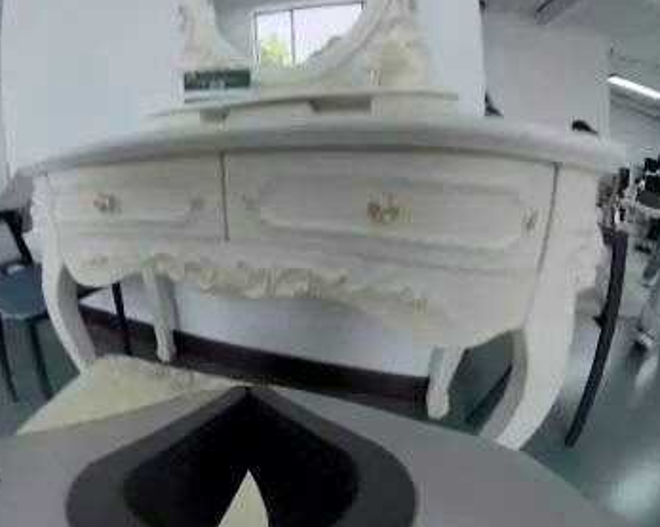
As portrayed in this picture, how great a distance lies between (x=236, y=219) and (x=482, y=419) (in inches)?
26.53

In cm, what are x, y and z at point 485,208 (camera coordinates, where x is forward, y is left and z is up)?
(22.6, -12.8, 4.2)

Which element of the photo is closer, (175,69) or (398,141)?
(398,141)

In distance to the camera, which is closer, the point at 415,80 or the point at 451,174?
the point at 451,174

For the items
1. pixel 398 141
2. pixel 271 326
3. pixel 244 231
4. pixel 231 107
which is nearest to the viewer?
pixel 398 141

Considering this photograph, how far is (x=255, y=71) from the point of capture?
48.4cm

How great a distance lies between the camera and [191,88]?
1.489ft

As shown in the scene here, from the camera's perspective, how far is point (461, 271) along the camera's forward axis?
0.25m

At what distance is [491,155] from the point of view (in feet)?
0.69

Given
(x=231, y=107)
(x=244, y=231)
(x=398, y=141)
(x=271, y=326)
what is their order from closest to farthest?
(x=398, y=141)
(x=244, y=231)
(x=231, y=107)
(x=271, y=326)

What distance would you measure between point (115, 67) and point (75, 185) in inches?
19.71

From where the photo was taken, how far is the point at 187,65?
498mm

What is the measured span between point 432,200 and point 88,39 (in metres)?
0.97

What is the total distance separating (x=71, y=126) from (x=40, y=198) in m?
0.48

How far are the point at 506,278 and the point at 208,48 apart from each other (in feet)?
2.20

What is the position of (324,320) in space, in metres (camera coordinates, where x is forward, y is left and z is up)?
(0.718, 0.012, -0.143)

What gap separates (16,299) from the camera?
15.95 inches

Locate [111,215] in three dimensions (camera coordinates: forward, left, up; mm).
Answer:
(318, 300, 64)

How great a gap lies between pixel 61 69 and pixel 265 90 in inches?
27.83

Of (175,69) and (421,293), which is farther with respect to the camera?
(175,69)

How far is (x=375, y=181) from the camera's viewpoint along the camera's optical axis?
0.24 meters

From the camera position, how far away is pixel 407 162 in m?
0.23

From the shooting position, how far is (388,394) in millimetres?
749
